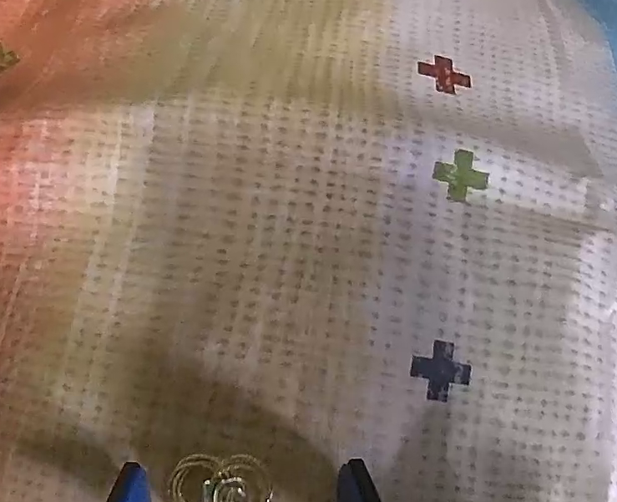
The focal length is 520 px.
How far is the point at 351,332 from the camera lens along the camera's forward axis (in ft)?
0.438

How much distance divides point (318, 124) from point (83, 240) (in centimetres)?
7.7

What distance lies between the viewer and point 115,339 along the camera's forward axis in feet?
0.428

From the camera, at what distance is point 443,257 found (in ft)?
0.464

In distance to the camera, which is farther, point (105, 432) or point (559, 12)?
point (559, 12)

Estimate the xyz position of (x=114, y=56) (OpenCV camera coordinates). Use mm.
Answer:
(-69, -75, 173)

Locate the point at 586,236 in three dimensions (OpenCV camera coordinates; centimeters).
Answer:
(8.4, -0.8, 13.9)

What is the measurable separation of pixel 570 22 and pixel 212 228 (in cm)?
19.9

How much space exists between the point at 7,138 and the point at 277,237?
0.305ft

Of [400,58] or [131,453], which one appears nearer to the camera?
[131,453]

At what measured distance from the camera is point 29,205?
14.3cm

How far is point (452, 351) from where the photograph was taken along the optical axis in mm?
132

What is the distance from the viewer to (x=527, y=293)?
13.6 cm

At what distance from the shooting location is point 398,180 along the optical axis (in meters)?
0.147

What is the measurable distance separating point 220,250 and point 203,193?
0.018 m

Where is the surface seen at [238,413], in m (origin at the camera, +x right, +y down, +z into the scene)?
(-0.017, 0.041, 0.124)

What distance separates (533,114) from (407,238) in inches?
3.12

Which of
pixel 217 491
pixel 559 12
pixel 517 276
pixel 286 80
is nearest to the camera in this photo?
pixel 217 491

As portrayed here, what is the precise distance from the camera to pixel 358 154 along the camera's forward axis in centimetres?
14.8

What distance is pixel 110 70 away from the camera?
0.552 ft

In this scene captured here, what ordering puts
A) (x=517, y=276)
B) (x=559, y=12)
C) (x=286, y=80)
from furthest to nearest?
(x=559, y=12), (x=286, y=80), (x=517, y=276)

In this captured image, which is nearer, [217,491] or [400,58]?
[217,491]
